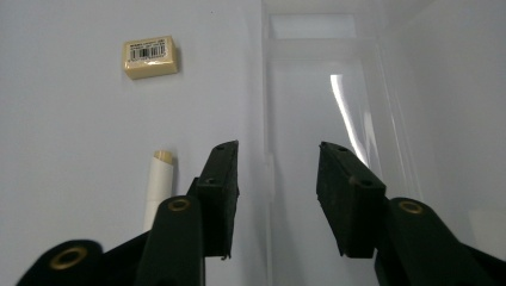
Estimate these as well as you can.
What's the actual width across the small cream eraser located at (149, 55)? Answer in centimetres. It measures about 2.3 centimetres.
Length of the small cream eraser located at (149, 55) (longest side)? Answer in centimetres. Probably 3.3 centimetres.
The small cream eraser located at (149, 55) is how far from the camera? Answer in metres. Roughly 0.168 metres from the viewpoint.
